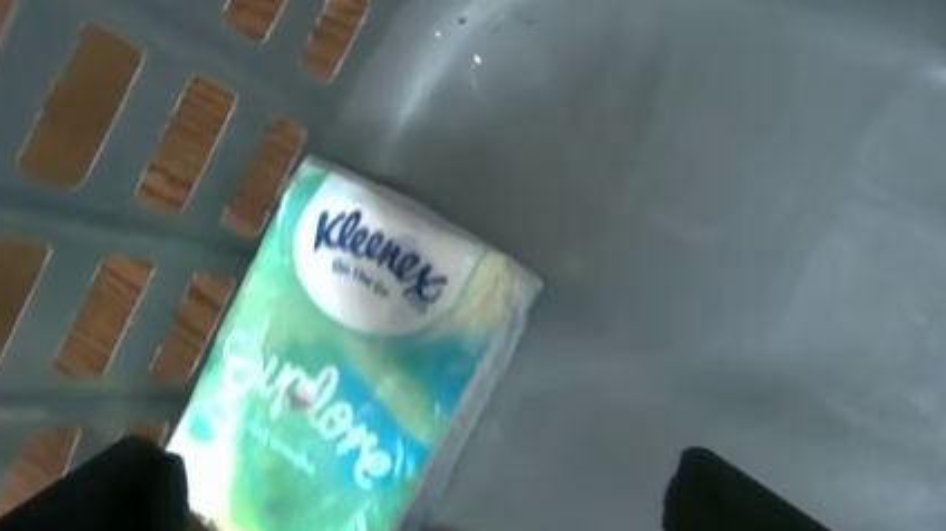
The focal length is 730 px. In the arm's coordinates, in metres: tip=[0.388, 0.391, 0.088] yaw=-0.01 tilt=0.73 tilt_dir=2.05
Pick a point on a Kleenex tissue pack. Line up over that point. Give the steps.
Kleenex tissue pack: pixel (360, 378)
Spot straight below the gripper: (524, 436)
Gap right in the image ≈ -0.024 m
Gap up in the image ≈ 0.012 m
Image right, in the arm's axes = (cos(yaw), sin(yaw)) = (cos(-0.01), sin(-0.01)) = (1.000, -0.010)
Image up, in the arm's axes = (-sin(yaw), cos(yaw)) = (0.010, 1.000)
Move = gap right · image right + gap up · image up = -0.024 · (1.000, -0.010) + 0.012 · (0.010, 1.000) = (-0.024, 0.012) m
Target = tip + move = (0.388, 0.391) + (-0.024, 0.012) = (0.364, 0.403) m
Distance to move = √((-0.024)² + 0.012²) = 0.027 m
Lined up to begin with (within 0.02 m)? 0.027 ≥ 0.02, so no
